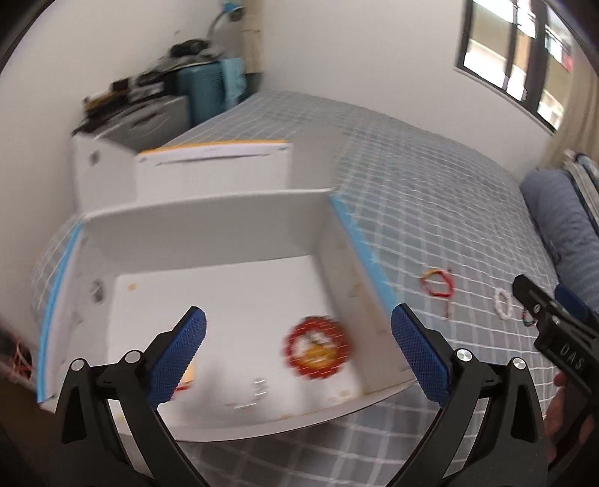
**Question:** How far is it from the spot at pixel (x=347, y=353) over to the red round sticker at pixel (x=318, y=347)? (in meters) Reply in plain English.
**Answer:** Between the spot at pixel (x=347, y=353) and the red round sticker at pixel (x=318, y=347), the distance is 0.036 m.

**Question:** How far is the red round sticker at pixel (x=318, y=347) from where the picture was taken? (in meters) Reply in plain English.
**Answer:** From the lens, the red round sticker at pixel (x=318, y=347) is about 0.257 m away.

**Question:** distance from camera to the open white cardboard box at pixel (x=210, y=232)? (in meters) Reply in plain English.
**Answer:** The open white cardboard box at pixel (x=210, y=232) appears at a camera distance of 0.276 m.

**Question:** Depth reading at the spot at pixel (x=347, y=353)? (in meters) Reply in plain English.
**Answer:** Seen from the camera, the spot at pixel (x=347, y=353) lies at a depth of 0.252 m.

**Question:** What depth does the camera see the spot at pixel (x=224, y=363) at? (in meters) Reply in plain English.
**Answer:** The distance between the lens and the spot at pixel (x=224, y=363) is 0.233 m.

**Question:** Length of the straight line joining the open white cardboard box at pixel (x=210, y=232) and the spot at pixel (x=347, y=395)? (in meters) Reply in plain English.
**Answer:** The direct distance between the open white cardboard box at pixel (x=210, y=232) and the spot at pixel (x=347, y=395) works out to 0.259 m.

